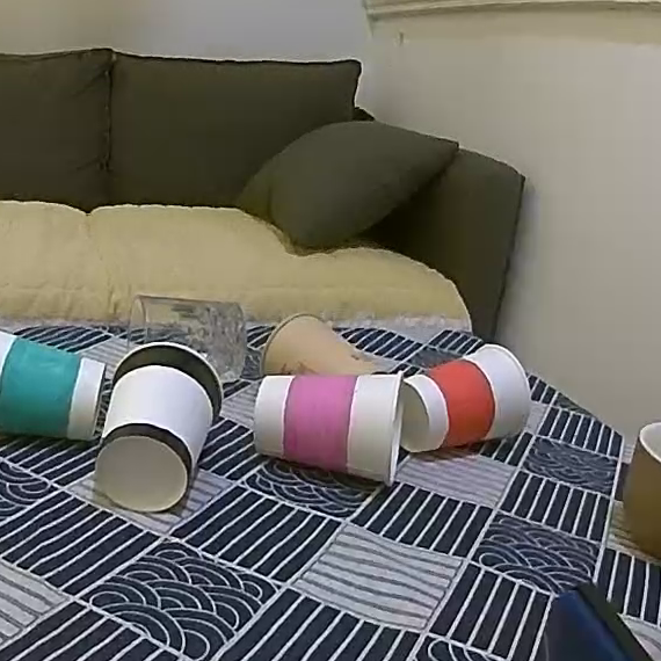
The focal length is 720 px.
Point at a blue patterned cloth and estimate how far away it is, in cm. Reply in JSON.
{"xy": [78, 640], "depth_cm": 30.2}
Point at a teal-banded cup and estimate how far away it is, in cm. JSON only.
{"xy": [28, 399], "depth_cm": 44.1}
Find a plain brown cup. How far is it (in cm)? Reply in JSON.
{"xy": [304, 341], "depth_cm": 54.5}
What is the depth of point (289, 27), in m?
1.553
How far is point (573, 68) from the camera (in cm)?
98.3
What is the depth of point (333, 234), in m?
1.182
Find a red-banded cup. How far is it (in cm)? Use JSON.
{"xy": [469, 399], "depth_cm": 50.2}
